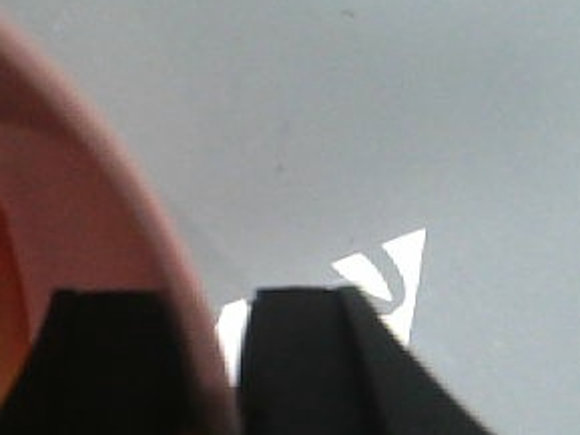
What distance separates point (171, 375) from the camera, in centimeters? No need to be exact.
9

What's the range from the camera to point (540, 303), in centimeters? No need to be exact.
17

how far is it point (570, 59) to point (362, 181)
Report lengths in centimeters. No need to be exact.
4

Answer this for the image: point (119, 207) closer to the camera than point (75, 397)?
No.

distance from camera to point (570, 59), in centimeters? No need to be exact.
16

